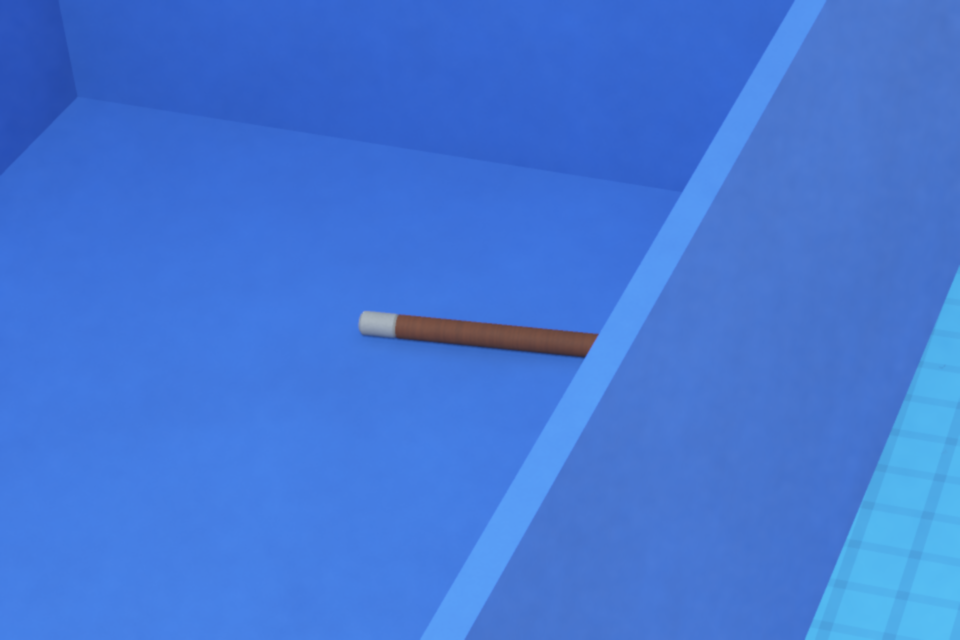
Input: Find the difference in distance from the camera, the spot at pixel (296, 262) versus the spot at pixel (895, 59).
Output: 8.1 in.
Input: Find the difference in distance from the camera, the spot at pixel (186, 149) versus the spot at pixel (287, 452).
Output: 6.6 in.
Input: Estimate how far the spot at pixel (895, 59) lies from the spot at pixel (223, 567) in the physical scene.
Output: 10.8 in.
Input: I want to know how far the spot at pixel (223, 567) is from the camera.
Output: 31.9 in.
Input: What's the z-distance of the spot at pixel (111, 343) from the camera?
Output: 36.0 in.
